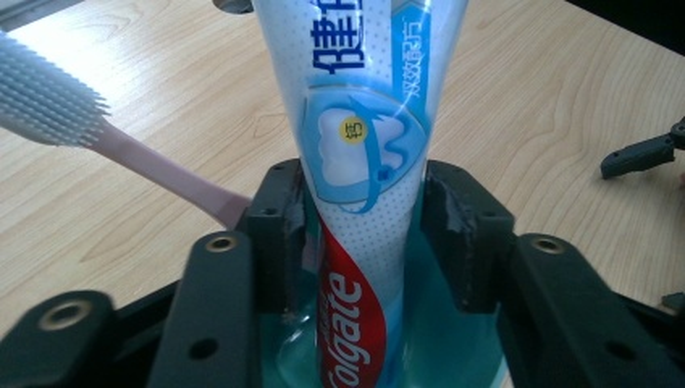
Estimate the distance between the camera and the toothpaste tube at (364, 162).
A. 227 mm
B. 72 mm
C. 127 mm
B. 72 mm
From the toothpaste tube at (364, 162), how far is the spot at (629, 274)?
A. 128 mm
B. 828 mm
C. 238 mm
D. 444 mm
C. 238 mm
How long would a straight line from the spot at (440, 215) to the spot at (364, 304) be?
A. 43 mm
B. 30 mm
B. 30 mm
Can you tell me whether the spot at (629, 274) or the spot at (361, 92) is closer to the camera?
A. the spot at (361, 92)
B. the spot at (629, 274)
A. the spot at (361, 92)
